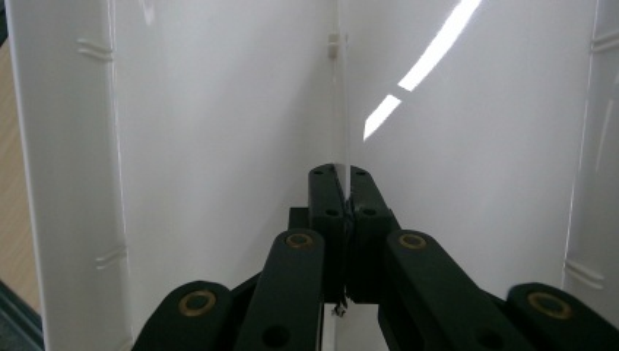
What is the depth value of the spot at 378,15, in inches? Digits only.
6.3
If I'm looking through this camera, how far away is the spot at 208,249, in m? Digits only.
0.186
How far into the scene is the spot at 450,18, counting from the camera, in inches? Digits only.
6.1
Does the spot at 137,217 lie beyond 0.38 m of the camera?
No
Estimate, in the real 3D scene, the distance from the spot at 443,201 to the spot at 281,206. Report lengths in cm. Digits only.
8.7
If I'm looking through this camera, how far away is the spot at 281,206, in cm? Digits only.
17.8
